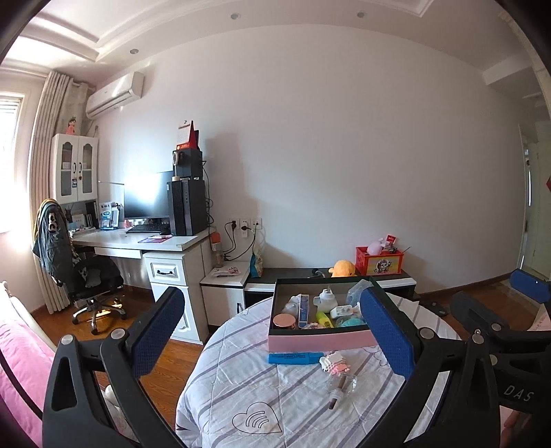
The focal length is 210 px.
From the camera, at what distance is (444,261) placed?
1.464 m

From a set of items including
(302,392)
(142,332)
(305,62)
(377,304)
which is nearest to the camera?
(142,332)

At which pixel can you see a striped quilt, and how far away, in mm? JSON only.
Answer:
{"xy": [241, 379], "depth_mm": 286}

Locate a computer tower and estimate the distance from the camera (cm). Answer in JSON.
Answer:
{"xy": [186, 207], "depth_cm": 128.0}

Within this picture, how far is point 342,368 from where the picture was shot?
0.283 m

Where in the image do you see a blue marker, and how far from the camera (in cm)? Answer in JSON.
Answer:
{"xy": [296, 357], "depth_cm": 32.7}

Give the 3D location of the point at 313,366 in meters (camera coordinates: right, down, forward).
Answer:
(0.077, 0.249, 0.315)

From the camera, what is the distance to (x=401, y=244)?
1.495 metres

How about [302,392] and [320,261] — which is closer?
[302,392]

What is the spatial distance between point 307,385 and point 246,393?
0.099m

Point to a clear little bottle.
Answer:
[341,384]

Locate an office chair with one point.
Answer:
(86, 276)

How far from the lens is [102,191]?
1.733 metres

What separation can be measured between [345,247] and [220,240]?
962 mm

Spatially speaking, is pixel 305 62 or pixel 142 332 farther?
pixel 305 62

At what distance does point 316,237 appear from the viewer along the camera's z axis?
5.105 ft

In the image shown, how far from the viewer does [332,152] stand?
1.453 metres

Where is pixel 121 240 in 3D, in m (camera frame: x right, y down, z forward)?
(-1.071, 0.096, 1.252)

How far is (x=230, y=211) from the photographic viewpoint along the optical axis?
1.594 metres

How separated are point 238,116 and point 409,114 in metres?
1.437

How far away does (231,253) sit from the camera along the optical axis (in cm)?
162.8

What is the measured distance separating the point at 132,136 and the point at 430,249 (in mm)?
2944
